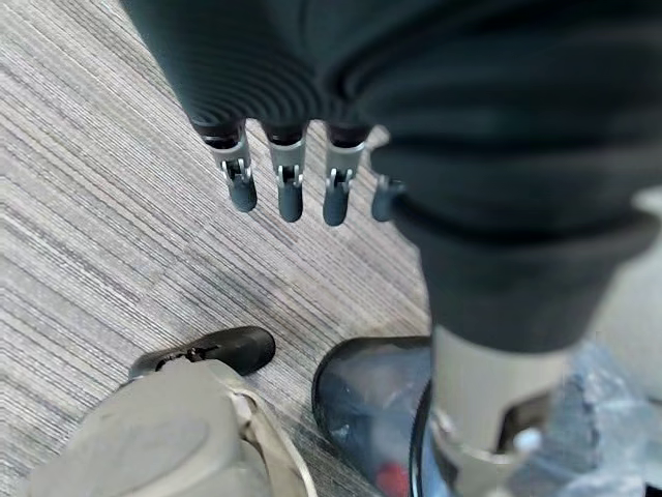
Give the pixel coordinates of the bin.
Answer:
[357,398]

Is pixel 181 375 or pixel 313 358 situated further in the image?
pixel 313 358

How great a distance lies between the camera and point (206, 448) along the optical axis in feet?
0.435

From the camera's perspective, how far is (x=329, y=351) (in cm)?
49.7

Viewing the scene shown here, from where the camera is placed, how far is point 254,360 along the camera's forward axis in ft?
1.433

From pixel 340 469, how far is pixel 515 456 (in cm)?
47.5

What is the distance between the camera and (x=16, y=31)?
408mm

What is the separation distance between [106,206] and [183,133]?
144 millimetres

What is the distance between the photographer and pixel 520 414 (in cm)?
8.2

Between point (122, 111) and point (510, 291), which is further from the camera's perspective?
point (122, 111)

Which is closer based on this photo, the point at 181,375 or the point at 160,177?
the point at 181,375

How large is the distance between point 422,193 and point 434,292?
2.1 cm

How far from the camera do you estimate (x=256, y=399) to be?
0.561 feet

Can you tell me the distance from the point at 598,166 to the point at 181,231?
47.9 centimetres

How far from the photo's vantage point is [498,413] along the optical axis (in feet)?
0.265

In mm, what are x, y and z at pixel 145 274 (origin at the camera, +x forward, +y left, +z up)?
(435, 258, -10)

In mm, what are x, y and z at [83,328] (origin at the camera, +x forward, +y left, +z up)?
(414, 325, -78)

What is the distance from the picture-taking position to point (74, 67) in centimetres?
42.8
